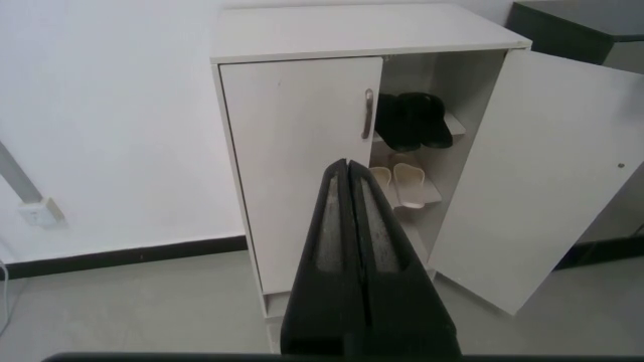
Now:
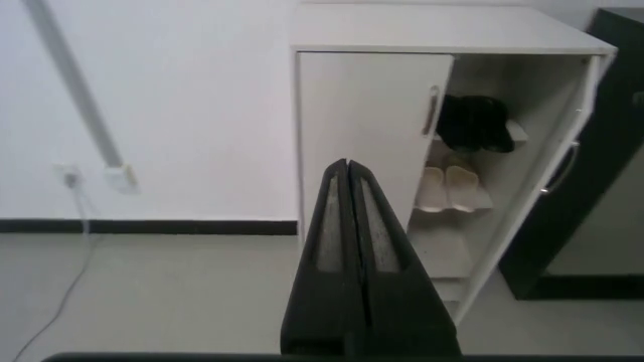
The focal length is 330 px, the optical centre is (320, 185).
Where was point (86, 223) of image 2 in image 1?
[5, 269]
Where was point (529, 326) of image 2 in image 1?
[486, 308]
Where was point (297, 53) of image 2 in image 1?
[218, 66]
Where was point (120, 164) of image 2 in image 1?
[39, 198]
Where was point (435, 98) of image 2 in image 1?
[370, 101]
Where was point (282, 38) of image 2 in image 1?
[207, 48]
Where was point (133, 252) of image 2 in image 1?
[68, 294]
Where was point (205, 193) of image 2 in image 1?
[145, 218]
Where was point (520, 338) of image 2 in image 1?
[479, 321]
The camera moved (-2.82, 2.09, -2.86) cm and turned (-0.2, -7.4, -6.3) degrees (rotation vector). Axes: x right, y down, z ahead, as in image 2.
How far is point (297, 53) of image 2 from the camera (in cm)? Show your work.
Match in image 1: (218, 66)
Lens distortion: small
With the camera's turn undone = (218, 66) rotated by (0.2, 7.4, 6.3) degrees = (276, 60)
Shift in x = 276 − 297 = -21 px
Pixels from centre = 276 − 320 = -44 px
Depth = (focal length × move right − pixels from centre × move ahead) / shift = (330 × (-2.82) − (-44) × (-2.86)) / (-21) = (-930.6 − 125.84) / (-21) = -1056.44 / (-21) = 50.3 cm
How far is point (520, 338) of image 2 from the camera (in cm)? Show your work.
Match in image 1: (479, 321)
Lens distortion: small
With the camera's turn undone = (479, 321) rotated by (0.2, 7.4, 6.3) degrees = (517, 350)
Shift in y = 350 − 338 = 12 px
Pixels from centre = 350 − 185 = 165 px
Depth = (focal length × move down − pixels from centre × move ahead) / shift = (330 × 2.09 − 165 × (-2.86)) / 12 = (689.7 − (-471.9)) / 12 = 1161.6 / 12 = 96.8 cm
